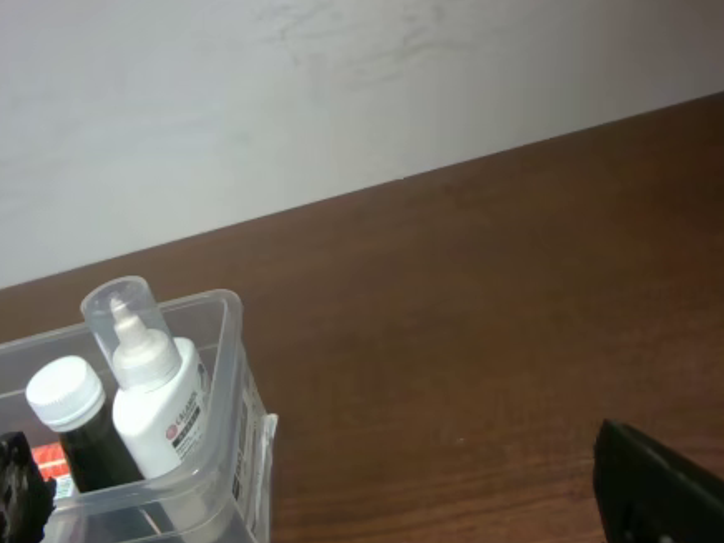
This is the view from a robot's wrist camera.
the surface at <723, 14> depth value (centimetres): 58.3
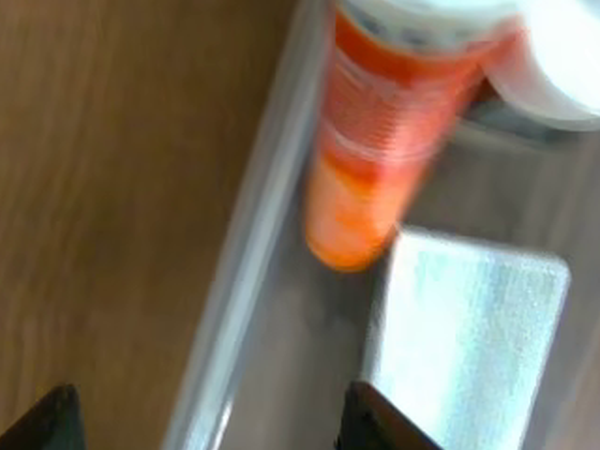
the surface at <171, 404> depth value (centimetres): 23.3
